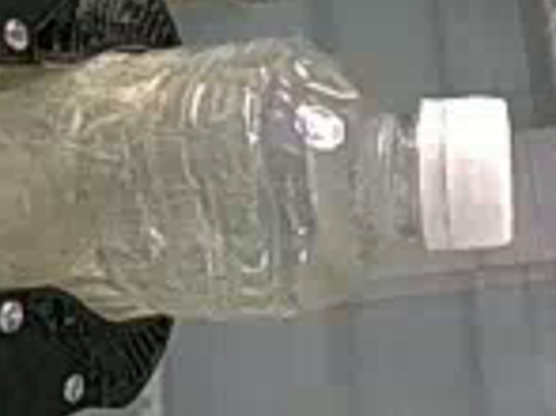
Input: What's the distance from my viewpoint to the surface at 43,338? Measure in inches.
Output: approx. 6.0 inches
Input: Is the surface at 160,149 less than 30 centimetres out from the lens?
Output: yep
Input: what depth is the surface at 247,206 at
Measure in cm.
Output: approx. 15.1 centimetres
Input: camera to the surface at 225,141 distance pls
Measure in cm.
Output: approx. 15.0 centimetres
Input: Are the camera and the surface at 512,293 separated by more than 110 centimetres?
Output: nope
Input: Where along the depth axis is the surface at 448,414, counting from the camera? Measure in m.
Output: approx. 0.508 metres
